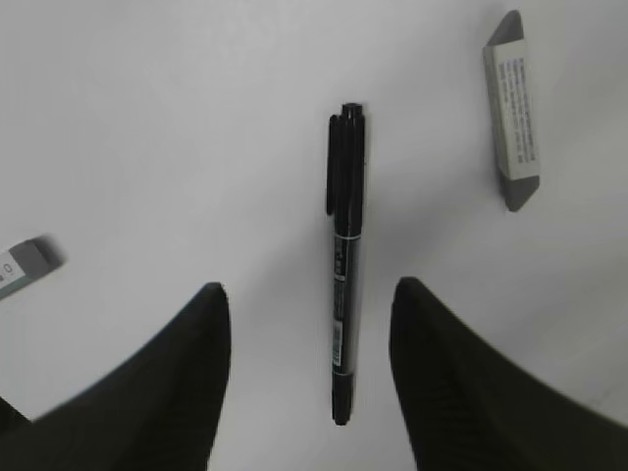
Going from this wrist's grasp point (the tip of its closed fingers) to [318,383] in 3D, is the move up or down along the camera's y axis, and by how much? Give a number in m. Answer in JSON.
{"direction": "down", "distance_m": 0.046}

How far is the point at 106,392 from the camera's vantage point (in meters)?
0.07

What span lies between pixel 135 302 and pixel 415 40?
0.15 metres

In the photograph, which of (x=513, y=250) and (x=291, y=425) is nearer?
(x=513, y=250)

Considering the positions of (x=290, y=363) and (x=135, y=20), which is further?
(x=290, y=363)

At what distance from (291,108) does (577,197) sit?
105 mm

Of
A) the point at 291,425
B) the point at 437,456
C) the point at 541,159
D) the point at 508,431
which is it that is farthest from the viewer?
the point at 291,425

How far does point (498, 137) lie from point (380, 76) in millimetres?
45

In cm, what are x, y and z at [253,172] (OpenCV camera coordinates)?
(-2.4, -1.7, 18.1)

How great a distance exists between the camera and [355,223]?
0.18m

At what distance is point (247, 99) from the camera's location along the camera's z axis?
6.79 inches

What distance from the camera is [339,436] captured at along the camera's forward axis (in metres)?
0.22

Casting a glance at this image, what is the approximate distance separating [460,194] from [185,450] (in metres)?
0.13

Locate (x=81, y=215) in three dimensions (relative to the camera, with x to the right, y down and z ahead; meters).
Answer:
(-0.095, -0.001, 0.196)

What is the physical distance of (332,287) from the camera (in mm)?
194

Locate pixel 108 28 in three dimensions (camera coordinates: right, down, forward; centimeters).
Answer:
(-7.3, -6.6, 17.0)

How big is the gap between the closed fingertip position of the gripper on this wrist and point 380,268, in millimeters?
72

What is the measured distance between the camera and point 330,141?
170 mm

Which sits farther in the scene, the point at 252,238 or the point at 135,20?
the point at 252,238

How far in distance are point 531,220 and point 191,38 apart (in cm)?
13.6

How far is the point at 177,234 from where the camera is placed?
7.63 inches

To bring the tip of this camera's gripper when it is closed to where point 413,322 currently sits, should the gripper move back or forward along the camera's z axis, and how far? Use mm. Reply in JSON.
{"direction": "back", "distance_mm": 22}

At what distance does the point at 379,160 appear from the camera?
0.572ft

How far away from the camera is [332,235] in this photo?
0.19 metres

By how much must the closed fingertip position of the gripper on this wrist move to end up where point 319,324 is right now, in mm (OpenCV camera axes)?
(2, 19, 79)

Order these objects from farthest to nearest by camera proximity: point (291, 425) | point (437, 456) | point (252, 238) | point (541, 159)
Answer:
point (291, 425) > point (252, 238) > point (541, 159) > point (437, 456)

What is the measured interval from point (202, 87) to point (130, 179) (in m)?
0.05
